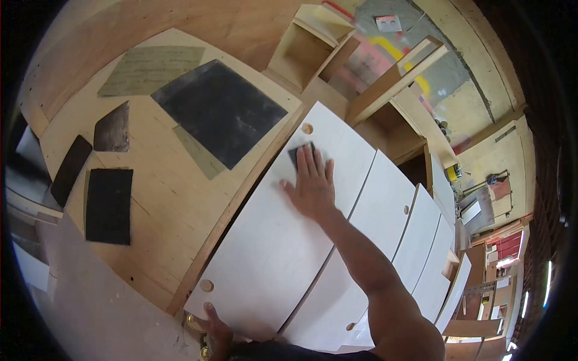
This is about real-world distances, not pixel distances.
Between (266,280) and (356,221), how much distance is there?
11.24 inches

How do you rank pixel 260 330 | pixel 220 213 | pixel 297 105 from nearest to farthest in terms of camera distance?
pixel 220 213, pixel 260 330, pixel 297 105

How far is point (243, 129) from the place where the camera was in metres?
0.38

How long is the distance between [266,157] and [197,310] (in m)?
0.39

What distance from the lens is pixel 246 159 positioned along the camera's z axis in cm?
36.4

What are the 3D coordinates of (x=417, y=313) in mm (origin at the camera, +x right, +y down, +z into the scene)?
(220, 235, 195)

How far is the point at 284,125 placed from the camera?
44.1cm

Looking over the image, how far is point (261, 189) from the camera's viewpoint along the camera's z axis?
1.341ft

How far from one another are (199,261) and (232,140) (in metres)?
0.24

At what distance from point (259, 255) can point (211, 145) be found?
0.25 m

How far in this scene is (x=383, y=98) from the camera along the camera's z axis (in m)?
1.53

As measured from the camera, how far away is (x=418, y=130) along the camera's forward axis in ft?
5.00

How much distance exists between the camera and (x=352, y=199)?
0.49m

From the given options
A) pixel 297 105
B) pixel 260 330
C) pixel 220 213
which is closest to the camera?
pixel 220 213

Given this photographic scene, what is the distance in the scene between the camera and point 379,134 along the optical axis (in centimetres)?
221.6

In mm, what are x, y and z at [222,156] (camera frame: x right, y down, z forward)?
(-133, -43, 344)

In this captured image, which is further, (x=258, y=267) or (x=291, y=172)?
(x=291, y=172)

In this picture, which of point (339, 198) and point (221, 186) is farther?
point (339, 198)

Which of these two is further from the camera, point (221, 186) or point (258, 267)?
point (258, 267)

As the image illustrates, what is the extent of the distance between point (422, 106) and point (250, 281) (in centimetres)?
194.8

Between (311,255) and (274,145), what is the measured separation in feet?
0.89

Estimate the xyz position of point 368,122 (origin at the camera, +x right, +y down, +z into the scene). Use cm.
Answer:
(109.7, -78.5, 235.1)

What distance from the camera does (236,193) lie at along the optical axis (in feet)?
1.08
